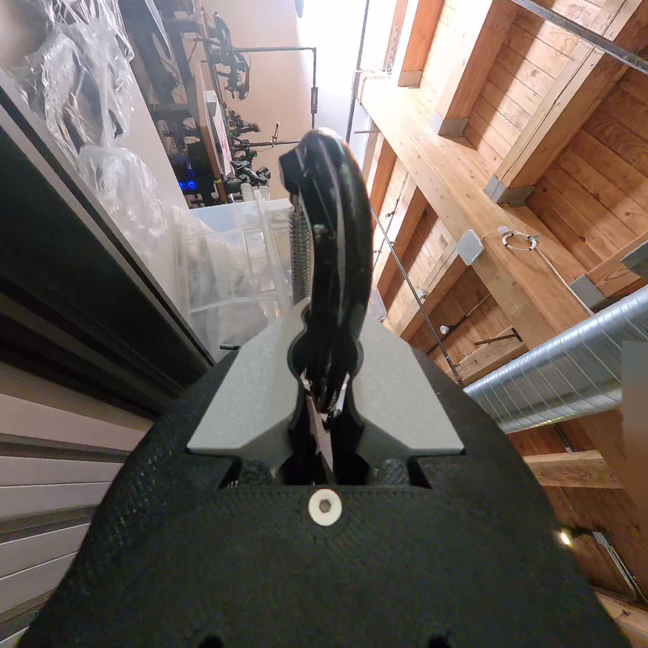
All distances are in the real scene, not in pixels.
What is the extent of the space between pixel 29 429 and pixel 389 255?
5.073 m

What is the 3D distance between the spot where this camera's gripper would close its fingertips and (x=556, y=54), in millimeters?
3443

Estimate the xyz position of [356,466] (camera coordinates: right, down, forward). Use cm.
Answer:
(1.9, 8.1, 15.4)

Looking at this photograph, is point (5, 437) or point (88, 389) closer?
point (5, 437)

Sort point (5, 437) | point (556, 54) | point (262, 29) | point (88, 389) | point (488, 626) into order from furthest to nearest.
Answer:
1. point (262, 29)
2. point (556, 54)
3. point (88, 389)
4. point (5, 437)
5. point (488, 626)

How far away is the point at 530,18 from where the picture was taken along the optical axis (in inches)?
89.62

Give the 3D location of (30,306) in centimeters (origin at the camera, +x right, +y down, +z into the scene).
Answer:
(-15.0, -0.9, 13.9)

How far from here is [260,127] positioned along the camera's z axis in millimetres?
3495

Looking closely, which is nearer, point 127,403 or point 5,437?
point 5,437

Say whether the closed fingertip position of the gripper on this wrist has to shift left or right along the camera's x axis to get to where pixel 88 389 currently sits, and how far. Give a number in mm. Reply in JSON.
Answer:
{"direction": "left", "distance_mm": 169}

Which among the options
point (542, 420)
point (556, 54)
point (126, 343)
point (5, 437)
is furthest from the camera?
point (556, 54)

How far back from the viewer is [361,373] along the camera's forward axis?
84 mm

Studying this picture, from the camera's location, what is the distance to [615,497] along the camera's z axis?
2381 mm

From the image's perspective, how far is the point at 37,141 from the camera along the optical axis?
0.122m

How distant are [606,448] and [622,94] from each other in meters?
2.379

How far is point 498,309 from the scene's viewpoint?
3165 mm

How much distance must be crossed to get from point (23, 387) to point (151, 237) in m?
0.197

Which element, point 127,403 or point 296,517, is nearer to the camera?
point 296,517

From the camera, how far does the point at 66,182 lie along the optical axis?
139mm

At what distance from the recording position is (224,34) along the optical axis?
2.380 metres

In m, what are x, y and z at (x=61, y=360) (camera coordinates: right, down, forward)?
(-0.155, 0.022, 0.161)

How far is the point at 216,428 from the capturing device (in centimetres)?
6.9

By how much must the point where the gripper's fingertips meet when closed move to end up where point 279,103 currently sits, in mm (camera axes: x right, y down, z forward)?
(-564, -2788, 3299)

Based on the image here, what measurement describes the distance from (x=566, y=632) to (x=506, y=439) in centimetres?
3.4

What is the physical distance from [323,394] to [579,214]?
122.40 inches

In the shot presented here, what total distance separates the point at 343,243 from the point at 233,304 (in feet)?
1.418

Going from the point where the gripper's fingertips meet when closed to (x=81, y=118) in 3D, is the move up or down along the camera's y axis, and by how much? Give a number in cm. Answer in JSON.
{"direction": "up", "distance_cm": 16.0}
